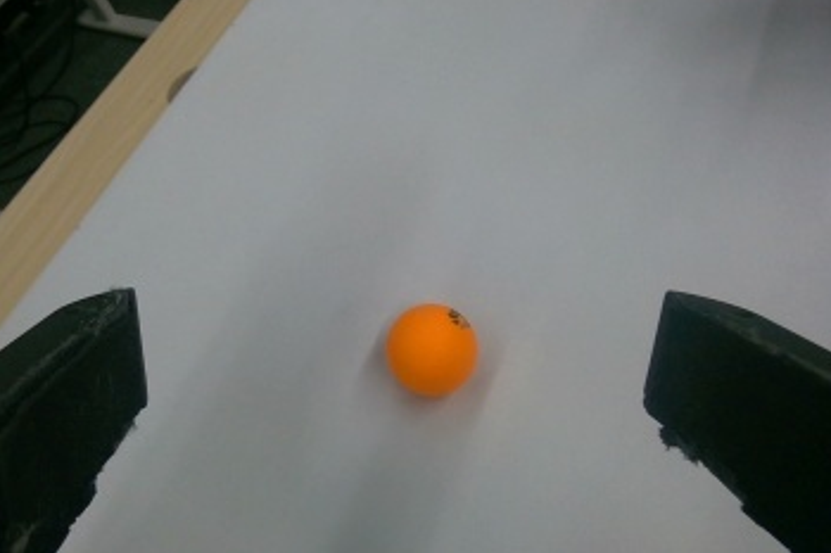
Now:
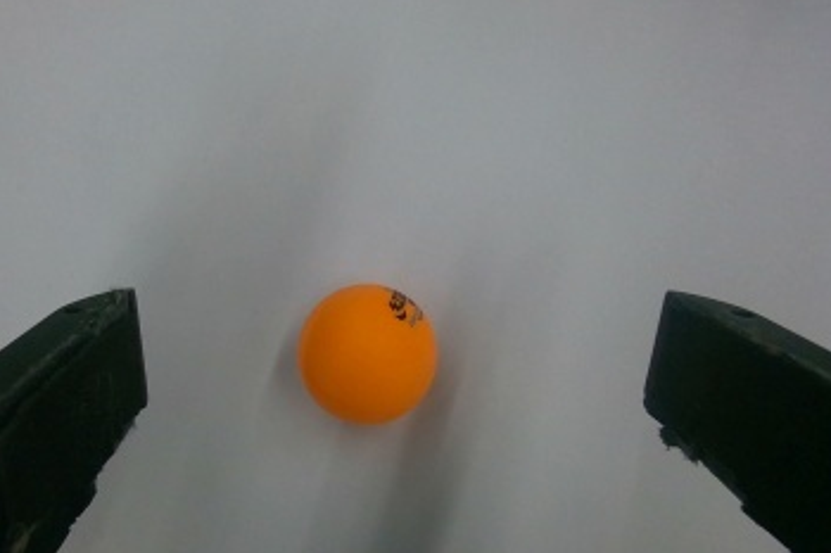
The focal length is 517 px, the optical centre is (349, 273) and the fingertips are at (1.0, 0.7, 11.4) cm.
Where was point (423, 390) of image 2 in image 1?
[468, 374]
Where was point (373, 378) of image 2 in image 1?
[433, 361]
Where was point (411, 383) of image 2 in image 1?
[459, 369]
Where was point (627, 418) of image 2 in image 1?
[629, 415]
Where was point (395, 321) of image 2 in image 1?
[450, 326]
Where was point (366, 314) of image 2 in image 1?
[431, 319]
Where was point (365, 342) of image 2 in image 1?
[426, 342]
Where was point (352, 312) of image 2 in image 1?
[419, 321]
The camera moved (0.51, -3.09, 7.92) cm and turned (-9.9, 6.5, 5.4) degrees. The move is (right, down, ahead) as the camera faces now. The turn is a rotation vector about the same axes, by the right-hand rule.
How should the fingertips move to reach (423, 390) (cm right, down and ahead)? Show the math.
Match in image 1: (468, 374)
Lens distortion: small
Without the rotation = (468, 374) rotated by (9.9, -6.5, -5.4) degrees = (411, 274)
Disparity in y = 274 - 390 = -116 px
Pixels from centre = 274 - 273 = 1 px
Depth = (focal length * move down - pixels from centre * move ahead) / disparity = (517 * (-3.09) - 1 * 7.92) / (-116) = (-1597.53 - 7.92) / (-116) = -1605.45 / (-116) = 13.8 cm
Right of the camera = (x - centre x) * depth / focal length = (423 - 349) * 13.8 / 517 = 2.0 cm
Down from the camera = (y - centre y) * depth / focal length = (390 - 273) * 13.8 / 517 = 3.1 cm
From the fingertips = (right, down, depth) - fingertips = (2.0, 3.1, 13.8) - (1.0, 0.7, 11.4) = (1.0, 2.4, 2.4) cm
Would closing now pinch that exact spot? no
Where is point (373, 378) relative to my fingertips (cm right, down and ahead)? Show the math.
Match in image 1: (433, 361)
Lens distortion: small
Without the rotation = (433, 361) rotated by (9.9, -6.5, -5.4) degrees = (376, 265)
Disparity in y = 265 - 378 = -113 px
Pixels from centre = 265 - 273 = -8 px
Depth = (focal length * move down - pixels from centre * move ahead) / disparity = (517 * (-3.09) - (-8) * 7.92) / (-113) = (-1597.53 - (-63.36)) / (-113) = -1534.17 / (-113) = 13.6 cm
Right of the camera = (x - centre x) * depth / focal length = (373 - 349) * 13.6 / 517 = 0.6 cm
Down from the camera = (y - centre y) * depth / focal length = (378 - 273) * 13.6 / 517 = 2.8 cm
From the fingertips = (right, down, depth) - fingertips = (0.6, 2.8, 13.6) - (1.0, 0.7, 11.4) = (-0.4, 2.1, 2.2) cm
Would closing now pinch that exact spot? no
